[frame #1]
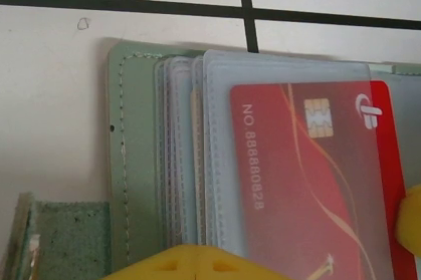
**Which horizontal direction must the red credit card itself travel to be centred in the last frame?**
left

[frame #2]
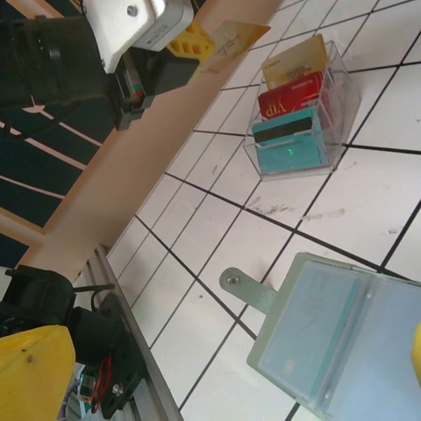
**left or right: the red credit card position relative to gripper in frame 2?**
right

